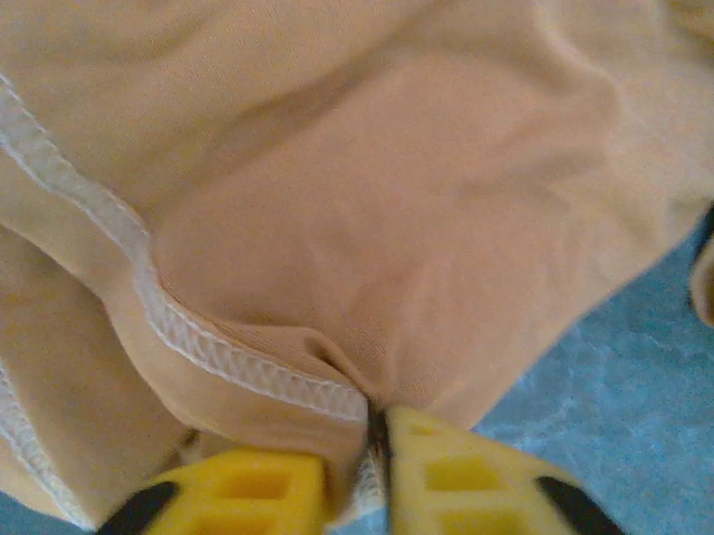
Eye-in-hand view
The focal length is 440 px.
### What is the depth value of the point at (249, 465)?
The camera is 0.069 metres from the point at (249, 465).

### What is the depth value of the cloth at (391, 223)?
The camera is 0.104 metres from the cloth at (391, 223).

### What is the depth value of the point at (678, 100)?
The camera is 0.133 metres from the point at (678, 100).

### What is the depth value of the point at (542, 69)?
The camera is 0.117 metres from the point at (542, 69).

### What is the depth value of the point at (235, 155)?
The camera is 0.091 metres from the point at (235, 155).

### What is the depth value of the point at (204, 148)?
The camera is 0.089 metres from the point at (204, 148).

